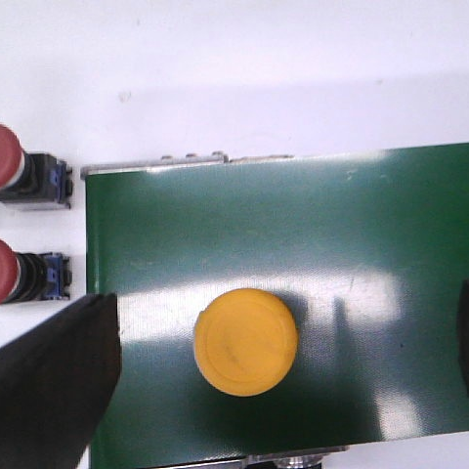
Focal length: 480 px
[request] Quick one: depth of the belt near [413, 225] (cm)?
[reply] It's roughly 25.5 centimetres from the lens.
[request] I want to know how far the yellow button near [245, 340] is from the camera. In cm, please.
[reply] 17.9 centimetres.
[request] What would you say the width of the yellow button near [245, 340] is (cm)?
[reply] It measures about 3.9 centimetres.
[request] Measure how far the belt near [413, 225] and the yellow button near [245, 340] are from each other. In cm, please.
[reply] Roughly 11.9 centimetres in a straight line.
